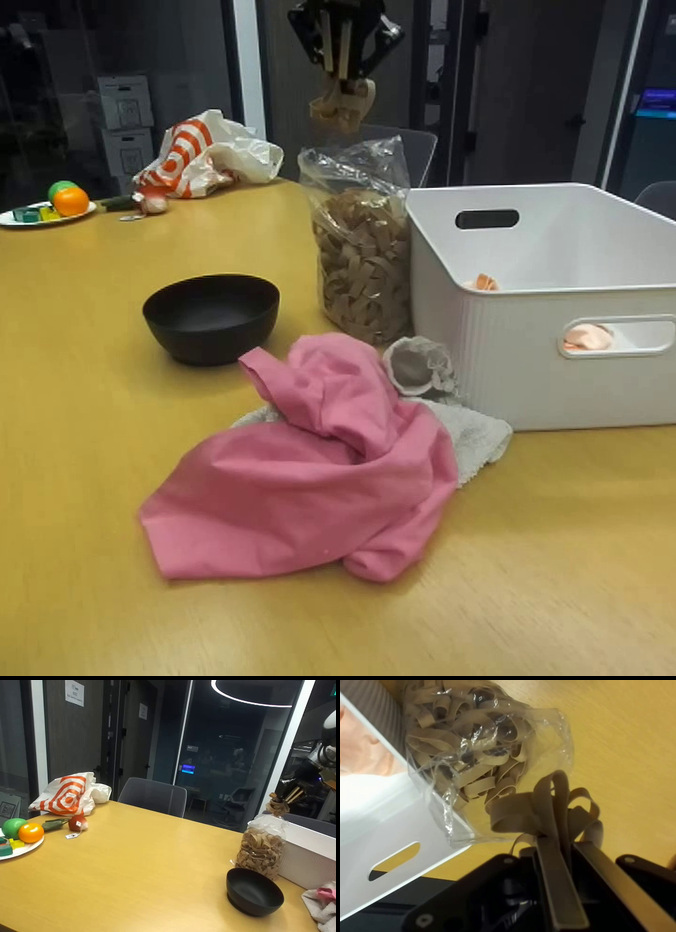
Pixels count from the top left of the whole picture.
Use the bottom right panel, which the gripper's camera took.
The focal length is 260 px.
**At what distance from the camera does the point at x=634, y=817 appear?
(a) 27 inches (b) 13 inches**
(a) 27 inches

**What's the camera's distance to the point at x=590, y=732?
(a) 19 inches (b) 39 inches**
(a) 19 inches

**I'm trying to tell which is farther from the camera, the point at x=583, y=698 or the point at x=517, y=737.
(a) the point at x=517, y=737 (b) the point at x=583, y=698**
(b) the point at x=583, y=698

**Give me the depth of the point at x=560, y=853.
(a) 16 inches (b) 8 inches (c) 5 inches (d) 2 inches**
(c) 5 inches

